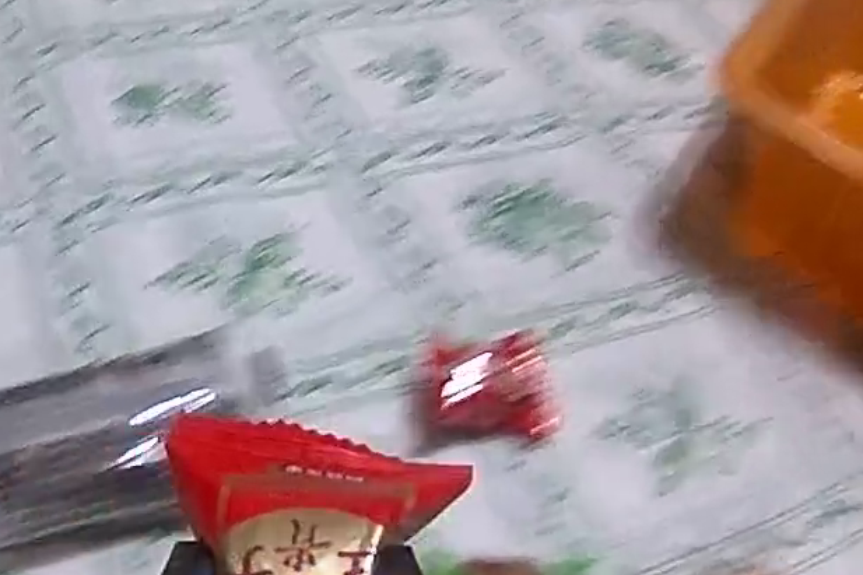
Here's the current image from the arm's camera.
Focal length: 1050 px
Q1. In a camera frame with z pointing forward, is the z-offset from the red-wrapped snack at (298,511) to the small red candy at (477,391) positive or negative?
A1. Positive.

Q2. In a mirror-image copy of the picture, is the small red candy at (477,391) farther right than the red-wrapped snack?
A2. No.

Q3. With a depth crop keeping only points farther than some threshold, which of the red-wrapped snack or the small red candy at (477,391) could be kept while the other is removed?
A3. The small red candy.

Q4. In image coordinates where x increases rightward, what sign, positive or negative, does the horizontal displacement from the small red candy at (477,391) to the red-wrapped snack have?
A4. Negative.

